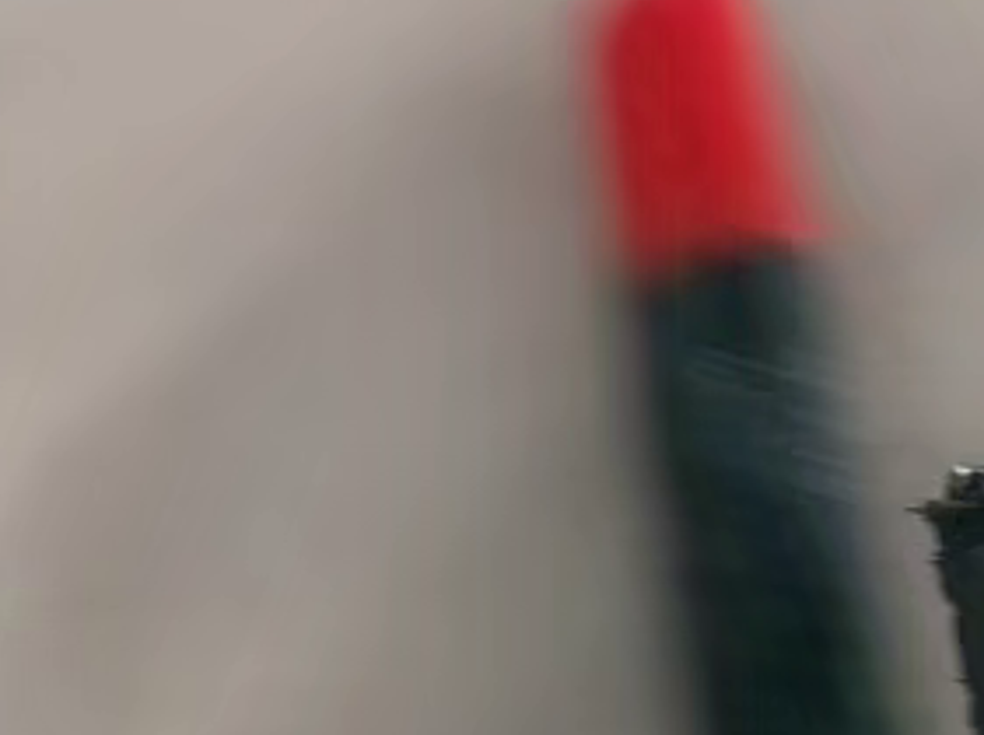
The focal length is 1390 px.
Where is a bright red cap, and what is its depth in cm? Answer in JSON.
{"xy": [705, 180], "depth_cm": 11.8}
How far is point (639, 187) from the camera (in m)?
0.120
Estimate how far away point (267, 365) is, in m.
0.119
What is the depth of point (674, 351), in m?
0.116
